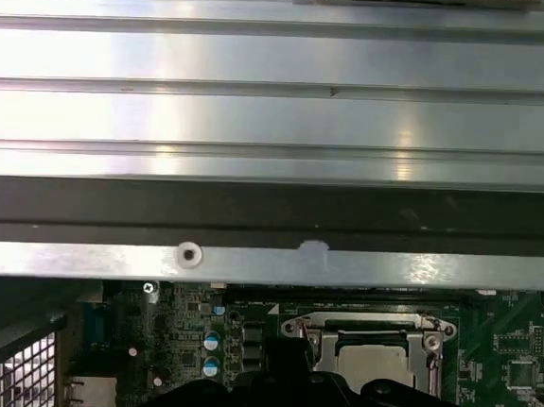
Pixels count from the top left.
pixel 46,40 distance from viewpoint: 23.6 cm
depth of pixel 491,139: 25.9 cm
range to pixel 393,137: 25.5 cm
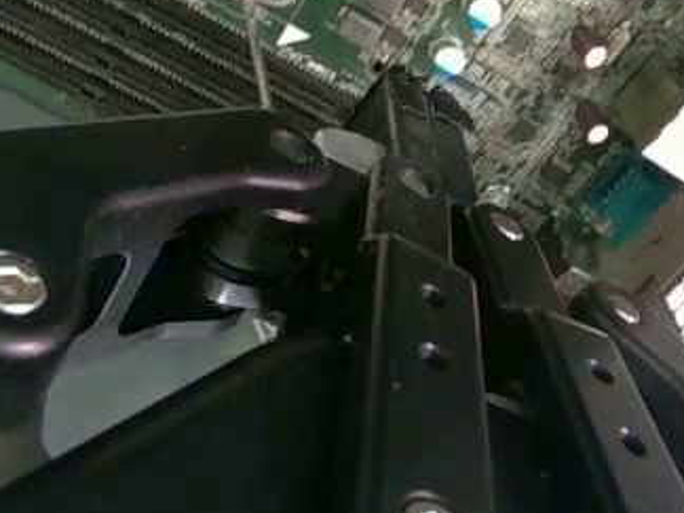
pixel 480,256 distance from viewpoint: 11.4 cm
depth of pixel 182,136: 9.9 cm
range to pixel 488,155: 22.9 cm
